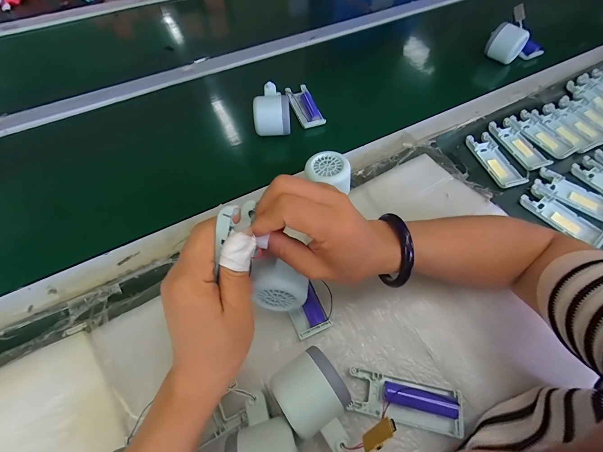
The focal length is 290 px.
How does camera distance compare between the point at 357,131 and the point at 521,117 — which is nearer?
the point at 521,117

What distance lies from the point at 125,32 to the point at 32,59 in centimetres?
26.4

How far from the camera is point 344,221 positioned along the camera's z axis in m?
0.208

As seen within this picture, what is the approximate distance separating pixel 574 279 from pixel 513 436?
0.140 m

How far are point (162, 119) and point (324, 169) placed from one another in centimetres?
52.9

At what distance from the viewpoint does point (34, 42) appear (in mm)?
703

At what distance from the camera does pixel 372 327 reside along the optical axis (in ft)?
1.061

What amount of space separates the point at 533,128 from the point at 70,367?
716 mm

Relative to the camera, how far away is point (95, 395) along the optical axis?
0.918 ft

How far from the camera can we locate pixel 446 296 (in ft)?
1.090

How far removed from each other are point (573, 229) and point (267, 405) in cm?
44.3

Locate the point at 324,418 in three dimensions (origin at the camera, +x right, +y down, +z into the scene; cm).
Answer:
(1.9, 15.9, 24.3)

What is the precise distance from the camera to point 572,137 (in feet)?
1.574

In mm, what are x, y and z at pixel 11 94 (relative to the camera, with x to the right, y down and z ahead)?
(-714, -324, 721)

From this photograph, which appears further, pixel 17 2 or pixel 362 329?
pixel 17 2

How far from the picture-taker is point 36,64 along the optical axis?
2.383 feet

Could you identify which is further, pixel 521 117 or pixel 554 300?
pixel 521 117

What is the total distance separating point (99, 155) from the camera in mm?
650

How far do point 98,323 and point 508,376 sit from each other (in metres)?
0.428

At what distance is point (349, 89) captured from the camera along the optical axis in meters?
0.869

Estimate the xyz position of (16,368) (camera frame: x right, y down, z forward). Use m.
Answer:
(-0.284, 0.142, 0.293)

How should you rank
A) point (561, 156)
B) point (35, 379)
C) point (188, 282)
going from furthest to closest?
1. point (561, 156)
2. point (35, 379)
3. point (188, 282)

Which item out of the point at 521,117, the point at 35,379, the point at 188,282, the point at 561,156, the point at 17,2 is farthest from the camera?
the point at 17,2
